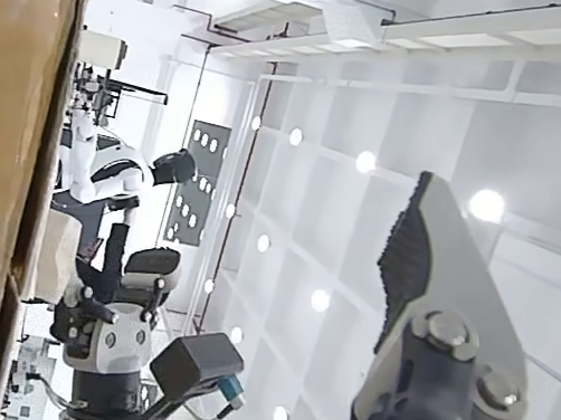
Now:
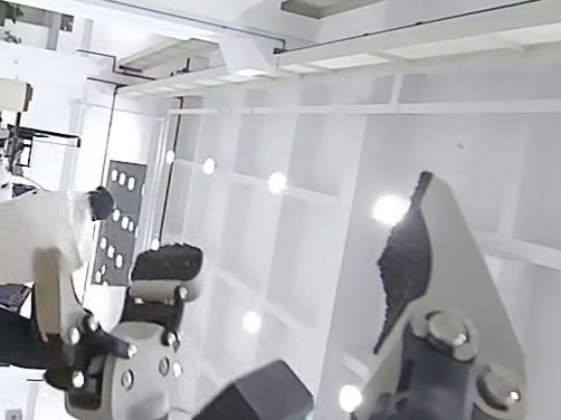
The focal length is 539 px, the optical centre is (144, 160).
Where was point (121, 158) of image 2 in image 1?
[206, 118]
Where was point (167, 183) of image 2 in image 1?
[249, 150]
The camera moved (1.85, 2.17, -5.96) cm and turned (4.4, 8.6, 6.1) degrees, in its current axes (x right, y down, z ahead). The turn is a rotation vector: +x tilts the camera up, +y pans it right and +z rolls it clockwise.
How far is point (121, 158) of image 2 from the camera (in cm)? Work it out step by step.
Same point in image 1: (206, 118)
Lens distortion: small
With the camera's turn undone = (206, 118) rotated by (-4.4, -8.6, -6.1) degrees = (122, 158)
Shift in x = 122 - 121 = 1 px, too small to triangulate
Estimated depth ≈ 1000.7 cm
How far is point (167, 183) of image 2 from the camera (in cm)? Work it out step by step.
Same point in image 1: (249, 150)
Lens distortion: small
With the camera's turn undone = (249, 150) rotated by (-4.4, -8.6, -6.1) degrees = (168, 185)
Shift in y = 185 - 183 = 2 px, too small to triangulate
Estimated depth ≈ 1037.2 cm
